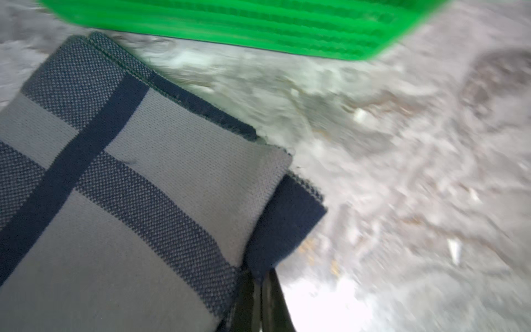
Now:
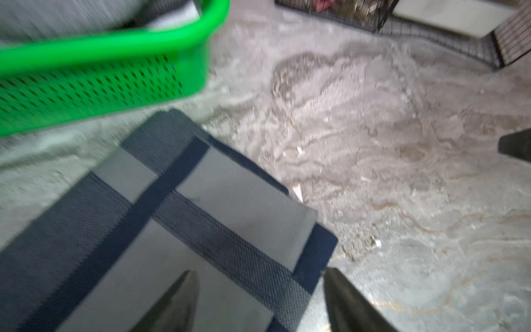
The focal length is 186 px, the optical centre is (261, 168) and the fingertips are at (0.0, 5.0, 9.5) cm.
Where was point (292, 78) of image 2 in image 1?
[496, 86]
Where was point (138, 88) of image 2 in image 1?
[309, 30]
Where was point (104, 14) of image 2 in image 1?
out of view
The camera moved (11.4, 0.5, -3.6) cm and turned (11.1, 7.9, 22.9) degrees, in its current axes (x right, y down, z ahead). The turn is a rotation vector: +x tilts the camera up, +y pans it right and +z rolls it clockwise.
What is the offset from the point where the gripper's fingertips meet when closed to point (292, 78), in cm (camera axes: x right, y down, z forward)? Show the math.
Match in image 1: (496, 86)
Lens distortion: small
With the camera's turn undone = (496, 86) rotated by (-11.1, -7.9, -22.9) degrees = (391, 71)
Parallax in x = 391 − 292 = 99 px
Pixels from centre = 391 − 261 = 130 px
Depth = (focal length × move right − pixels from centre × move ahead) ÷ parallax = (186 × 11.4 − 130 × (-3.6)) ÷ 99 = (2120.4 − (-468)) ÷ 99 = 2588.4 ÷ 99 = 26.1 cm
Right of the camera ≈ 4.4 cm
Down from the camera ≈ -11.9 cm
Offset = (right, down, depth) − fingertips = (4.4, -11.9, 26.1) − (0.0, 5.0, 9.5) = (4.4, -16.9, 16.6) cm
Between the fingers? no
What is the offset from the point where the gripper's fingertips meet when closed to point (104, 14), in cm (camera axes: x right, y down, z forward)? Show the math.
Match in image 1: out of view, so can't triangulate
Estimated depth ≈ 13.2 cm
Right of the camera ≈ -11.2 cm
Down from the camera ≈ -10.3 cm
Offset = (right, down, depth) − fingertips = (-11.2, -10.3, 13.2) − (0.0, 5.0, 9.5) = (-11.2, -15.3, 3.7) cm
Between the fingers? no
